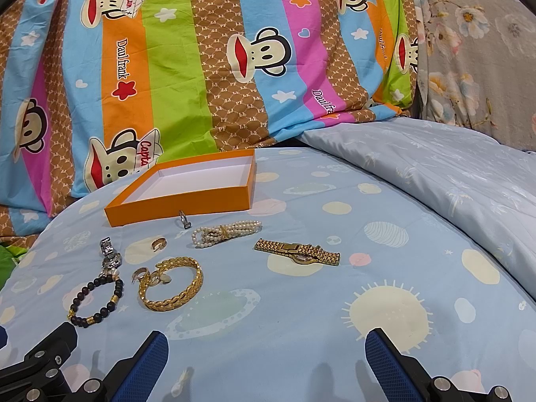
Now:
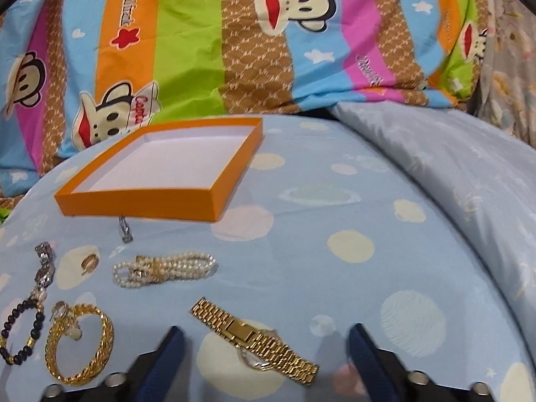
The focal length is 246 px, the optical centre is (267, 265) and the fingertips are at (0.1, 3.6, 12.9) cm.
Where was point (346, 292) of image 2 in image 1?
[341, 226]
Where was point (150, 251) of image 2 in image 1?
[211, 226]
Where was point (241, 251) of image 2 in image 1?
[273, 218]
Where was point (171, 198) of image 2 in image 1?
[217, 195]
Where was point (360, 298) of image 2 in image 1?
[351, 227]
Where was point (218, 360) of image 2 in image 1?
[280, 264]
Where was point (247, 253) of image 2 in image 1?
[276, 218]
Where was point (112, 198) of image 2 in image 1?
[162, 203]
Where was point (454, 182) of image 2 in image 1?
[396, 164]
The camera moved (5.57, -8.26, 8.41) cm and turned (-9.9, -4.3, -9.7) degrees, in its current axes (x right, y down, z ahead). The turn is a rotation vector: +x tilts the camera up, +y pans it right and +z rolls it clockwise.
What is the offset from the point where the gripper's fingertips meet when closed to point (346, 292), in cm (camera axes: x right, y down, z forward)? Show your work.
In image 1: (341, 226)
Lens distortion: small
Corrected for the turn = (341, 226) rotated by (9.9, 4.3, 9.7) degrees = (375, 195)
Shift in y = 195 - 292 = -97 px
Pixels from centre = 195 - 265 = -70 px
Depth = (focal length * move down - pixels from centre * move ahead) / shift = (246 * (-8.26) - (-70) * 8.41) / (-97) = (-2031.96 - (-588.7)) / (-97) = -1443.26 / (-97) = 14.9 cm
Right of the camera ~ 4.9 cm
Down from the camera ~ 1.7 cm
Offset = (right, down, depth) - fingertips = (4.9, 1.7, 14.9) - (0.1, 3.6, 12.9) = (4.8, -1.9, 2.0) cm
Between the fingers? no
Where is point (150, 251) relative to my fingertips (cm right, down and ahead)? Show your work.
In image 1: (211, 226)
Lens distortion: too large to triangulate
Estimated depth ~ 17.0 cm
Right of the camera ~ -8.8 cm
Down from the camera ~ -1.1 cm
Offset = (right, down, depth) - fingertips = (-8.8, -1.1, 17.0) - (0.1, 3.6, 12.9) = (-8.9, -4.7, 4.1) cm
Between the fingers? no
